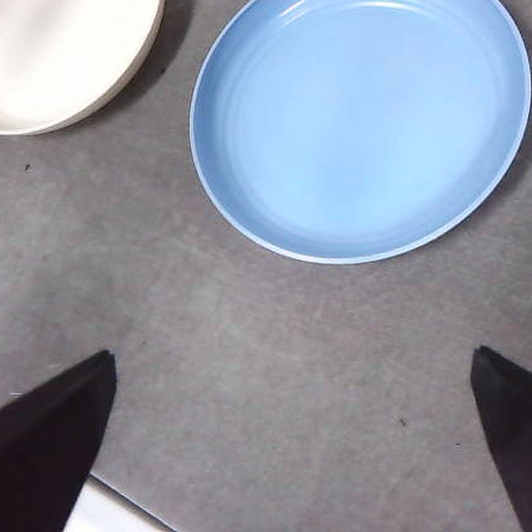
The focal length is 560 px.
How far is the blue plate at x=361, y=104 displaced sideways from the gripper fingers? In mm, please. right by 42 millimeters
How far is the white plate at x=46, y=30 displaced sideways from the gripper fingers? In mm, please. left by 191 millimeters
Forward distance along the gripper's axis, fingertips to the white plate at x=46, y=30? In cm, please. about 35.8 centimeters
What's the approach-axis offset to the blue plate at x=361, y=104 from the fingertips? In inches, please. about 9.9 inches
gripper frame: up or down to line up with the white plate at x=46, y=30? up
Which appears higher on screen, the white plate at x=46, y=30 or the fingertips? the white plate at x=46, y=30
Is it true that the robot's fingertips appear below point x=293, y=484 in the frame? no
